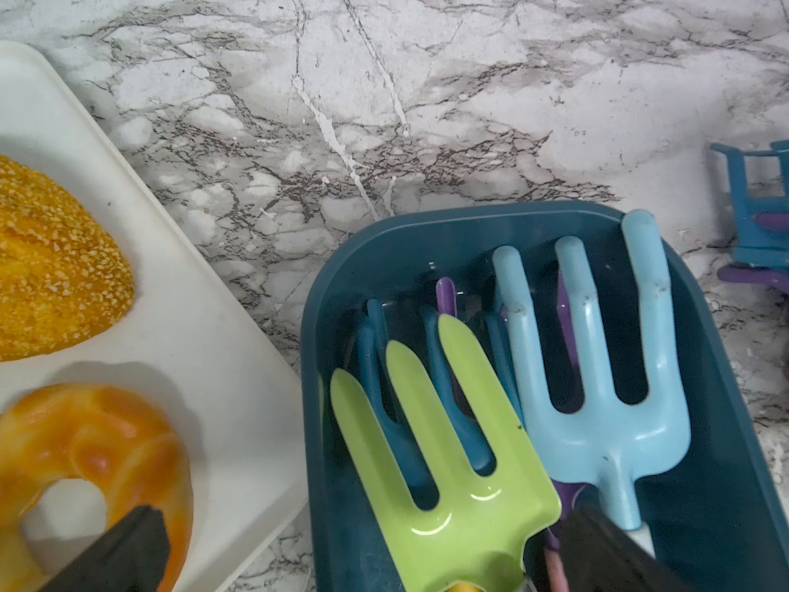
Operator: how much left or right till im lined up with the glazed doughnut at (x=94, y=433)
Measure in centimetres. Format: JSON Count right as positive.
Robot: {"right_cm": -10.8}
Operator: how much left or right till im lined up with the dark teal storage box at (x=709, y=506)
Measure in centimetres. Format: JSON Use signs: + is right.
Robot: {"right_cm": 13.7}
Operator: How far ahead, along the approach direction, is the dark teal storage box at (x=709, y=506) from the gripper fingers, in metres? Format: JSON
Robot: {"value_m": 0.048}
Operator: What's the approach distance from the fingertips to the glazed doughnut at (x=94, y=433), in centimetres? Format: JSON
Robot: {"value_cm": 6.7}
